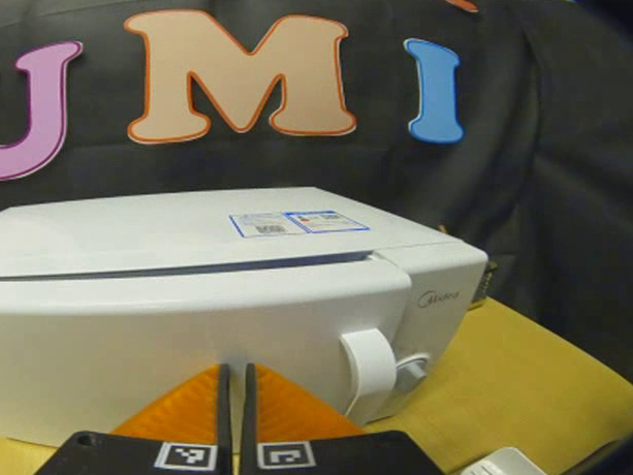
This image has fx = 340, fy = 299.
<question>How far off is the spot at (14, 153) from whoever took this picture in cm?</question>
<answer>33.5 centimeters</answer>
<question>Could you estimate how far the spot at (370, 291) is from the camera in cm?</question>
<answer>14.8 centimeters</answer>
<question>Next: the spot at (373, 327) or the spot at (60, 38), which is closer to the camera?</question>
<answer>The spot at (373, 327)</answer>
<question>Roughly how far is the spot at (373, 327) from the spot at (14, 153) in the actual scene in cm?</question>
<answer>55.6 centimeters</answer>
